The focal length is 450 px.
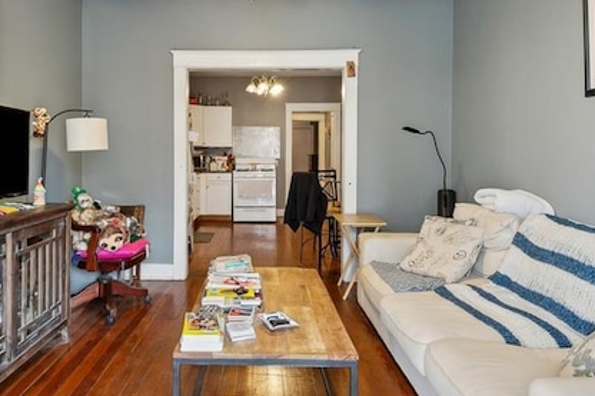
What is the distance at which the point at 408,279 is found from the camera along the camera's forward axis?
2.89 metres

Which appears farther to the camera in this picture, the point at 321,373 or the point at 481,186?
the point at 481,186

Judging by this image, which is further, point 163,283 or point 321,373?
point 163,283

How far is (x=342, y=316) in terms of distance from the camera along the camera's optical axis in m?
3.47

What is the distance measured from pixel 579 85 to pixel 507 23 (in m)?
0.95

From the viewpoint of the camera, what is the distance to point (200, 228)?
7.30 metres

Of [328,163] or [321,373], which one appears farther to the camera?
[328,163]

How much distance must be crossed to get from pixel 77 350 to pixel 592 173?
312 cm

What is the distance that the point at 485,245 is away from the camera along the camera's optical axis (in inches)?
115

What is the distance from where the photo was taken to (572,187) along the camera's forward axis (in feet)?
9.04

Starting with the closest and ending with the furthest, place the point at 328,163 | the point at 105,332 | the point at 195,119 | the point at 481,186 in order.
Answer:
the point at 105,332 < the point at 481,186 < the point at 195,119 < the point at 328,163

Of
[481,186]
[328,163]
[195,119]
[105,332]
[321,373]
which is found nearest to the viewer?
[321,373]

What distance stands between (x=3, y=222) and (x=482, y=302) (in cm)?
239

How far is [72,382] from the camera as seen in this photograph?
91.1 inches

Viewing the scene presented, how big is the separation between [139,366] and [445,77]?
11.7 feet

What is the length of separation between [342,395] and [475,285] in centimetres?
101

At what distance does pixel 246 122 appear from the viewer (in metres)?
8.17

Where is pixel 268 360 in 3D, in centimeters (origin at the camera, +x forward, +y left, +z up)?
(166, 11, -59)

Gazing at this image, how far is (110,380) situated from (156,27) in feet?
10.2

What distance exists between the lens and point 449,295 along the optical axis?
255 centimetres

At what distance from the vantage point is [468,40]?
156 inches

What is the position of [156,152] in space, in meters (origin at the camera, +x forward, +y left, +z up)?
(4.15, 1.36, 0.44)

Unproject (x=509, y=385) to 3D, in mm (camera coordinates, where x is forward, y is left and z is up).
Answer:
(1630, -697, -620)
